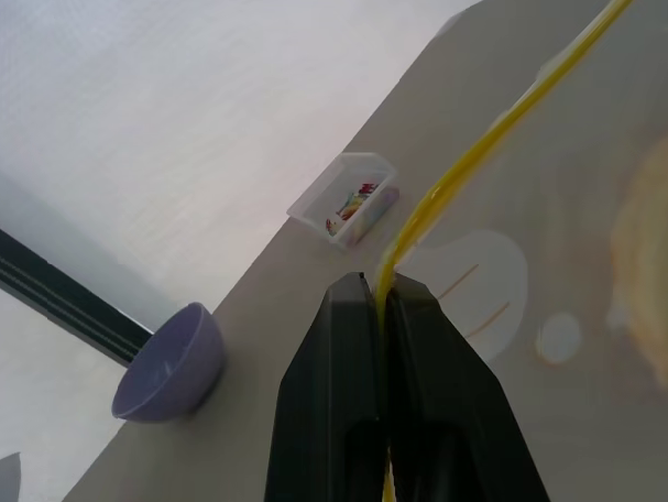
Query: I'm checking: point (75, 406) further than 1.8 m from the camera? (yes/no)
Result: no
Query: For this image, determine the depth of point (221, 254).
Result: About 0.817 m.
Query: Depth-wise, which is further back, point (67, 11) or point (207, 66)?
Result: The more distant is point (207, 66).
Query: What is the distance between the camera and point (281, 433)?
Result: That's 0.062 m.
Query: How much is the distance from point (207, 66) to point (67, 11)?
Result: I get 0.216 m.
